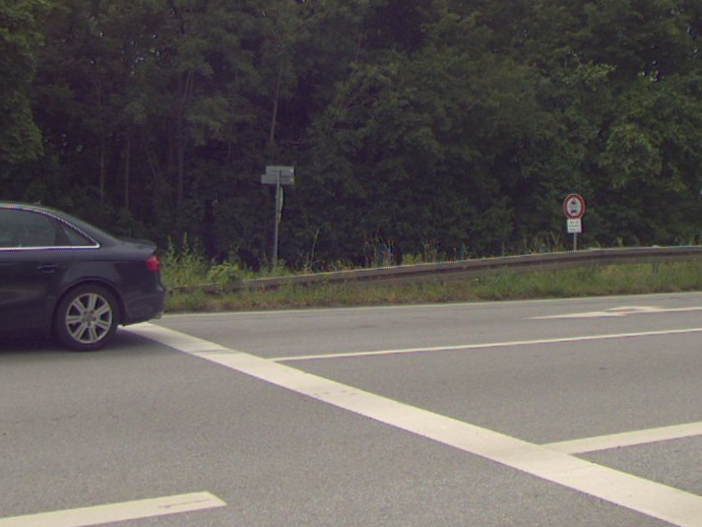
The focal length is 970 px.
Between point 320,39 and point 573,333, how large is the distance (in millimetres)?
19689

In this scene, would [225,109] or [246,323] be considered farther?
[225,109]

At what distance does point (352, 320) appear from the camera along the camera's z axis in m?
12.0

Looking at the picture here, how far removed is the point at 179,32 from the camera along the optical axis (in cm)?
2550

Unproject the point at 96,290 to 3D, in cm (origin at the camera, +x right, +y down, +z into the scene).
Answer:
(-245, 25, 921)

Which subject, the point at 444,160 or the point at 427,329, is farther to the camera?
the point at 444,160

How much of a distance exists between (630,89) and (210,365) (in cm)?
2870

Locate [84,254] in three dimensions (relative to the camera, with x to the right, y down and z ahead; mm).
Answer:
(-2615, -82, 9336)

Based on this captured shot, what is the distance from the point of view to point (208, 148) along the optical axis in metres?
29.6

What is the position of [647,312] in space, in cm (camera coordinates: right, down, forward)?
(403, 63, 1376)

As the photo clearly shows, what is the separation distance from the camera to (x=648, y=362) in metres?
9.48

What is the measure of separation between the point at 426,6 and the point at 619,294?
1969 cm

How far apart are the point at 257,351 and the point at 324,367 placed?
3.13ft

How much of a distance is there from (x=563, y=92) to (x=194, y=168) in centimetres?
1331

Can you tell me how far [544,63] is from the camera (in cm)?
3392

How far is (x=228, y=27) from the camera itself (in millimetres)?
30326

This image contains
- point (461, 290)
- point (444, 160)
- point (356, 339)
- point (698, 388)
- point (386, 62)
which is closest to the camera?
point (698, 388)

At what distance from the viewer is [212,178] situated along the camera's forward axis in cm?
2871

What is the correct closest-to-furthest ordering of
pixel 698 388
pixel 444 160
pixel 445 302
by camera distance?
pixel 698 388, pixel 445 302, pixel 444 160

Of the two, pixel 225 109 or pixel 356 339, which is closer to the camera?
pixel 356 339

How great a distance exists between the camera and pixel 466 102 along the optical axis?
3008 cm

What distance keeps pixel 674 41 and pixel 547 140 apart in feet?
19.2

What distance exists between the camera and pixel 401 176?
30.1 meters
